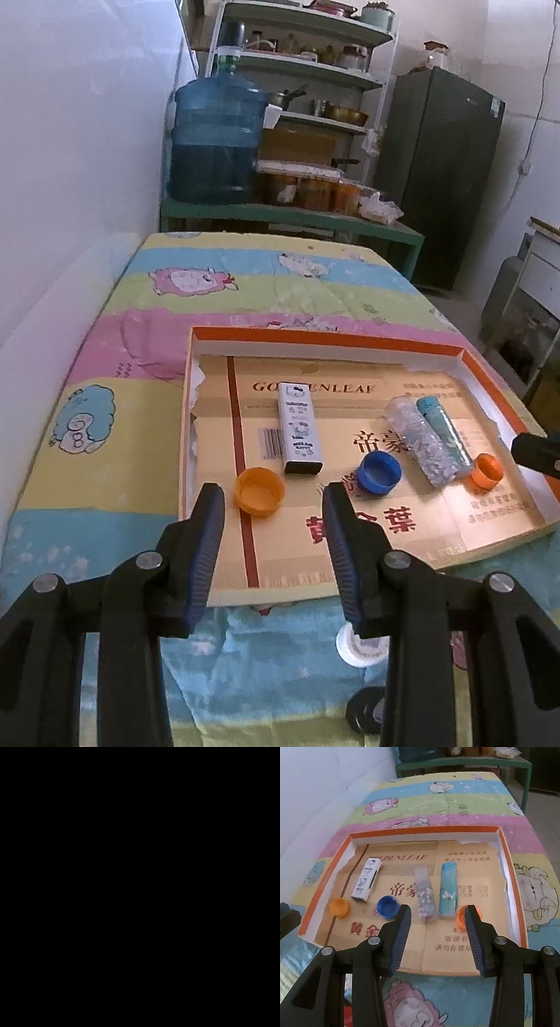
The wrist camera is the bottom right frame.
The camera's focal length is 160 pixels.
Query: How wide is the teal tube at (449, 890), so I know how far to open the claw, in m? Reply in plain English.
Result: Edge to edge, the teal tube at (449, 890) spans 0.023 metres.
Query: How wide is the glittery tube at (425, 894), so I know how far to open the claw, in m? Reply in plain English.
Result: Edge to edge, the glittery tube at (425, 894) spans 0.021 metres.
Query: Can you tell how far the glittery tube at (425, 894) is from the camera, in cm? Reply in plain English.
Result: Looking through the camera, the glittery tube at (425, 894) is about 20.0 centimetres away.
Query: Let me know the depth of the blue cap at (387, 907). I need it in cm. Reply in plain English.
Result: The distance between the lens and the blue cap at (387, 907) is 21.0 centimetres.
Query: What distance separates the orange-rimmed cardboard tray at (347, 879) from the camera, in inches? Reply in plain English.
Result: In this image, the depth of the orange-rimmed cardboard tray at (347, 879) is roughly 10.0 inches.
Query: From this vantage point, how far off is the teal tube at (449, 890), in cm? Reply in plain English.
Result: Relative to the camera, the teal tube at (449, 890) sits at a depth of 21.0 centimetres.
